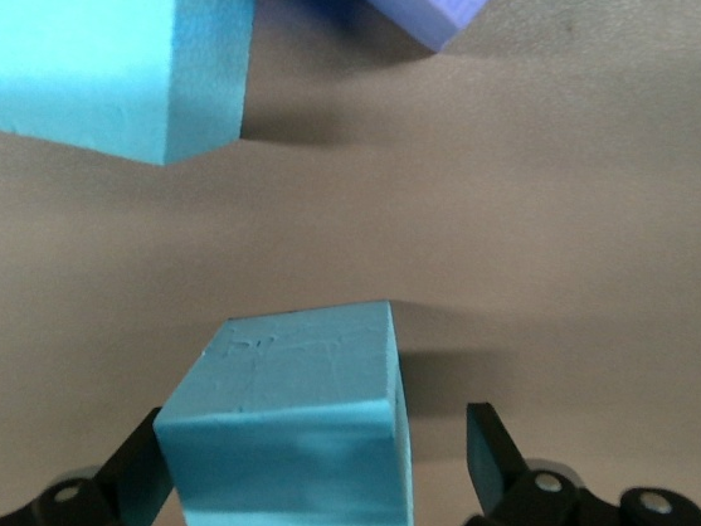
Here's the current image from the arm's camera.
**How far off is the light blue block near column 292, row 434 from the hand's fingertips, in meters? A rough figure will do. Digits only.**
0.05

